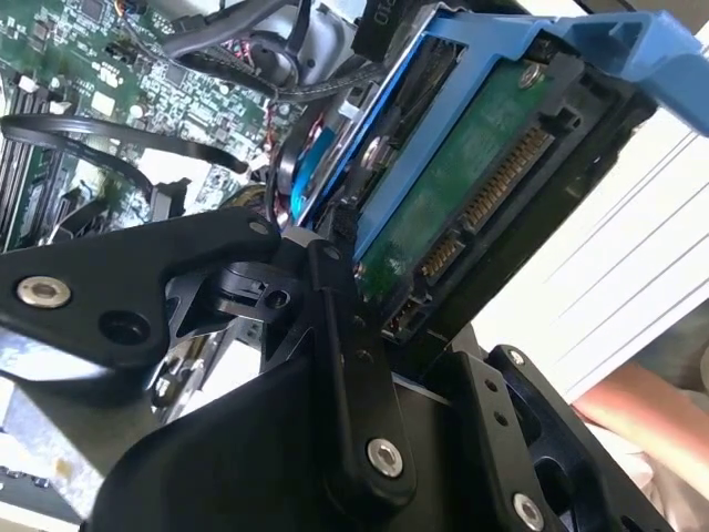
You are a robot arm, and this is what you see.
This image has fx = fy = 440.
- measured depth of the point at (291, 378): 79 mm.
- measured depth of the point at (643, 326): 409 mm.
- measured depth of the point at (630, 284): 385 mm.
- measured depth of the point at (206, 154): 197 mm.
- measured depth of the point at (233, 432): 64 mm.
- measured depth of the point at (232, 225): 102 mm.
